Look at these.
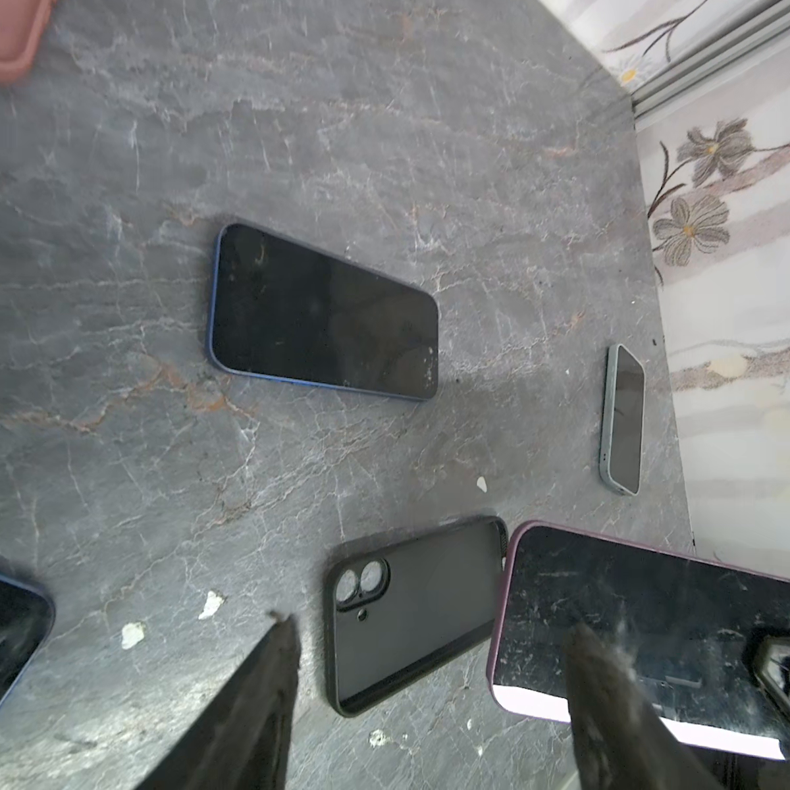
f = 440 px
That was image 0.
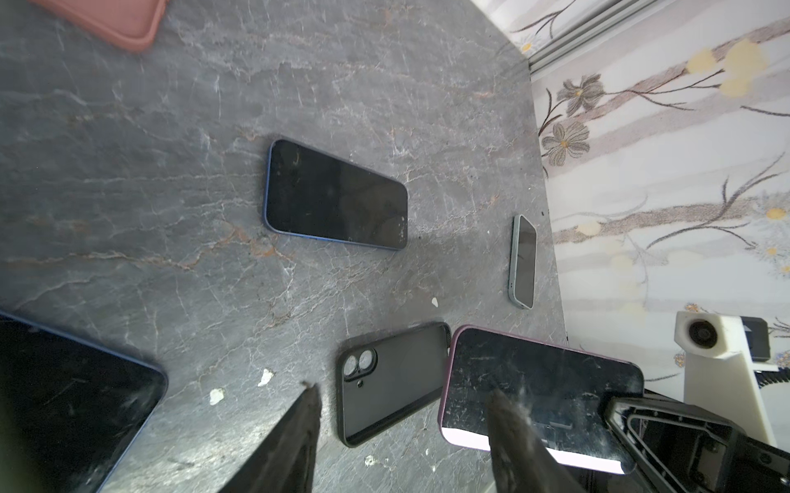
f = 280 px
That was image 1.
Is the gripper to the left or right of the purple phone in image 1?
Left.
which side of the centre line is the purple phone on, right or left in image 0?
Right.
